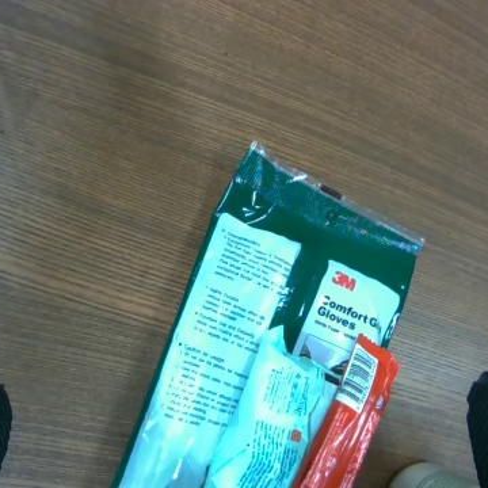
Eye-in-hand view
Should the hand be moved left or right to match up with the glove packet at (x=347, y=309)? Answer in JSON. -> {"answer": "right"}
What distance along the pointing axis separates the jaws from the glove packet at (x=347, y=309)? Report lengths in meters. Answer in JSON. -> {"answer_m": 0.151}
